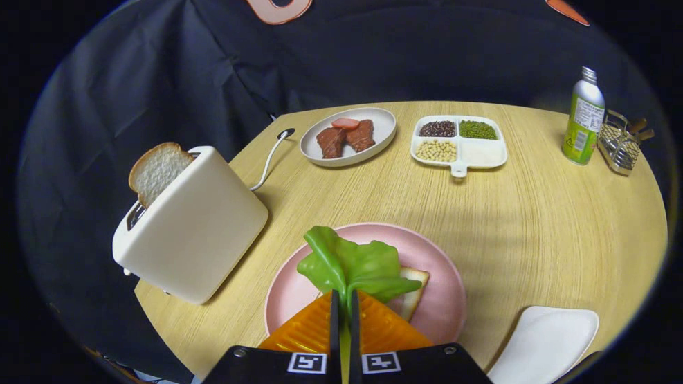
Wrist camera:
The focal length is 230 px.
How far is the bread slice @ (x=410, y=304) away from the cream toaster @ (x=194, y=227) (millimetres)? A rough figure will do.
265
Of the leafy greens @ (x=351, y=265) and the pink plate @ (x=443, y=275), which sits deeper in the scene?
pink plate
Is the cream toaster @ (x=194, y=227) more distant from the camera than 200 millimeters? Reply YES or NO.
YES.
Find the distance between pixel (x=302, y=297) and the camera. Use millimetres. A rough figure will do.
232
How far apart are the pink plate @ (x=443, y=275) and the leafy greens @ (x=351, y=265) in real space, point to point (millimetres)? A rough figure will do.
105
